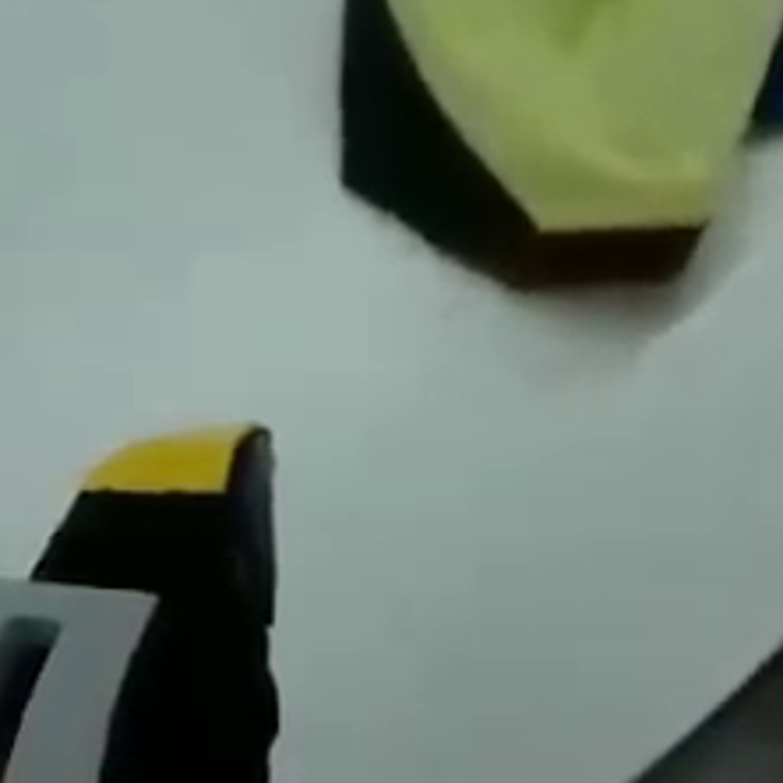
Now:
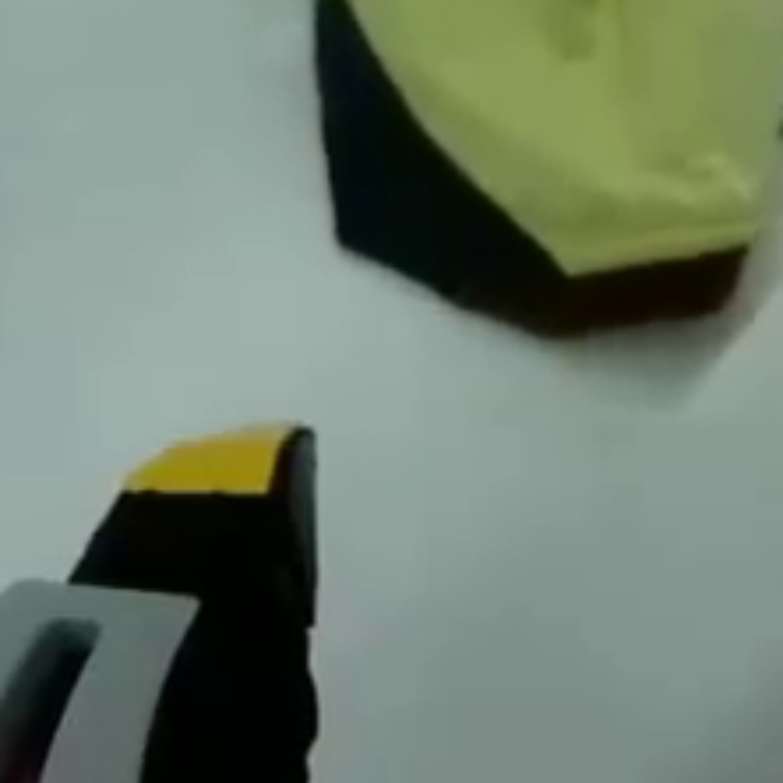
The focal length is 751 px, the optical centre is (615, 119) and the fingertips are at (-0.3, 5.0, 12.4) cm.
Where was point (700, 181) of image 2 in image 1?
[665, 167]
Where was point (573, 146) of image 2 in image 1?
[559, 124]
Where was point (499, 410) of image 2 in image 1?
[466, 358]
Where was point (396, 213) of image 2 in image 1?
[397, 164]
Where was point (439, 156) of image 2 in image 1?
[442, 119]
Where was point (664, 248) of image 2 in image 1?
[626, 218]
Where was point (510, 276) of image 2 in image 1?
[489, 230]
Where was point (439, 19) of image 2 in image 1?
[456, 3]
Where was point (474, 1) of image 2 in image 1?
out of view
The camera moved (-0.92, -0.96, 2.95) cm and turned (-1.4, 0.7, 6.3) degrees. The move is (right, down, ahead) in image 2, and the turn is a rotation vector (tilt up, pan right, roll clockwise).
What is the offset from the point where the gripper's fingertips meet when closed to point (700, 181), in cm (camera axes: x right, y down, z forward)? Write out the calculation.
Same point in image 1: (665, 167)
Lens distortion: small
Corrected for the turn = (665, 167) rotated by (1.4, -0.7, -6.3) degrees = (660, 143)
Parallax in x = 660 - 700 = -40 px
Pixels from centre = 660 - 615 = 45 px
Depth = (focal length × move right - pixels from centre × move ahead) / parallax = (751 × (-0.92) - 45 × 2.95) / (-40) = (-690.92 - 132.75) / (-40) = -823.67 / (-40) = 20.6 cm
Right of the camera = (x - centre x) × depth / focal length = (700 - 615) × 20.6 / 751 = 2.3 cm
Down from the camera = (y - centre y) × depth / focal length = (181 - 119) × 20.6 / 751 = 1.7 cm
Offset = (right, down, depth) - fingertips = (2.3, 1.7, 20.6) - (-0.3, 5.0, 12.4) = (2.6, -3.3, 8.2) cm
Between the fingers? no
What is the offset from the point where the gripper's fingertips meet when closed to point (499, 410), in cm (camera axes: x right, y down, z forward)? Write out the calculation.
Same point in image 1: (466, 358)
Lens distortion: too large to triangulate
Estimated depth ≈ 19.4 cm
Right of the camera ≈ -3.2 cm
Down from the camera ≈ 8.0 cm
Offset = (right, down, depth) - fingertips = (-3.2, 8.0, 19.4) - (-0.3, 5.0, 12.4) = (-2.9, 3.0, 7.0) cm
Between the fingers? no
